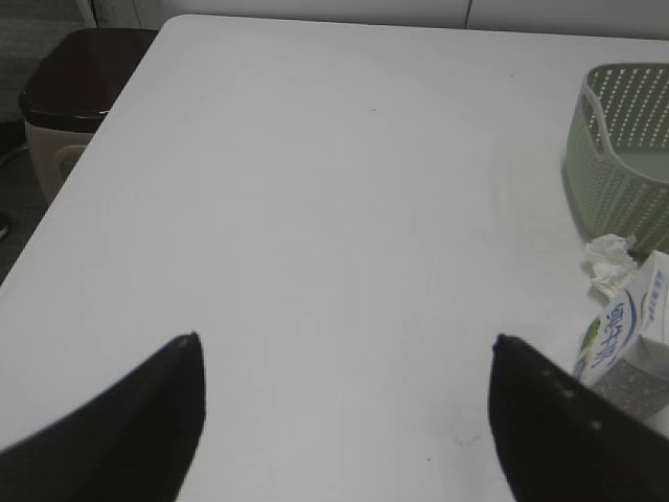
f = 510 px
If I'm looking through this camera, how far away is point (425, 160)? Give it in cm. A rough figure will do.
Approximately 50cm.
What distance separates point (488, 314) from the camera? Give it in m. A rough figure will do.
Looks like 0.39m.
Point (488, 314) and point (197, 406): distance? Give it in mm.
About 316mm, straight-line.
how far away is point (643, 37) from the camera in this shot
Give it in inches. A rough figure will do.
Close to 26in.
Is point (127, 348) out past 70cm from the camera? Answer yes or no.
No.
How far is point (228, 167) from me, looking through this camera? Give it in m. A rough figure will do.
Close to 0.50m.
